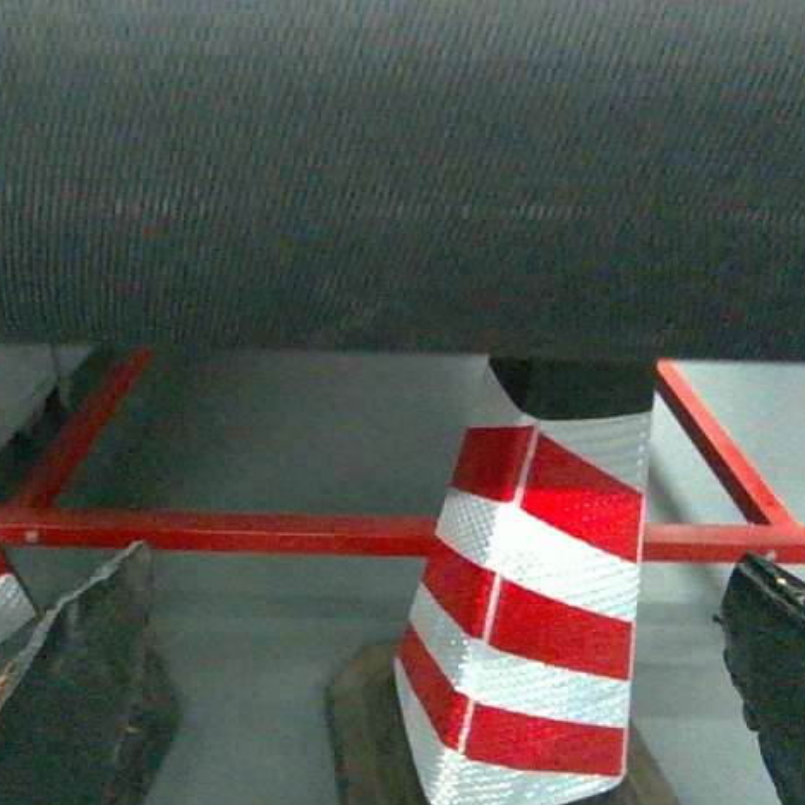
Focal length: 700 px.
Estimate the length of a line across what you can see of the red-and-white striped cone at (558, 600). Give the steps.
Actual span ≈ 21.0 cm
Edges: (419, 590), (635, 606)
Apparent span = √((635 − 419)² + (606 − 590)²) = 217 px
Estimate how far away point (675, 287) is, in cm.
11.7
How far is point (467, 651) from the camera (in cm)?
59.3
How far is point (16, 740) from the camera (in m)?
0.069
